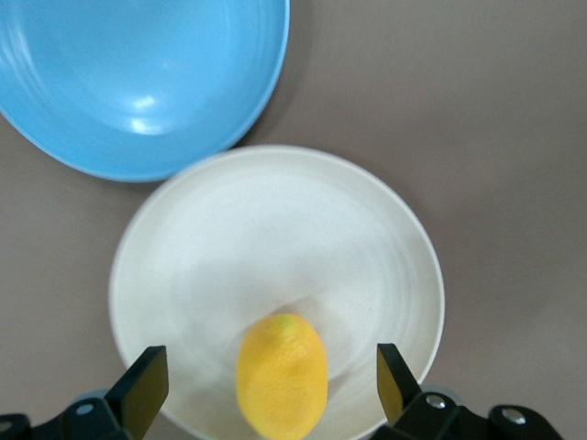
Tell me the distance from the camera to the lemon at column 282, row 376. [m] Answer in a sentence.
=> Seen from the camera, the lemon at column 282, row 376 lies at a depth of 0.214m.
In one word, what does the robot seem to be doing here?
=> Grasping
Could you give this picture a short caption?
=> Gripper above a tabletop scene
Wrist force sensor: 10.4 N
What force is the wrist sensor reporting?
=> 10.4 N
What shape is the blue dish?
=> The blue dish looks round.
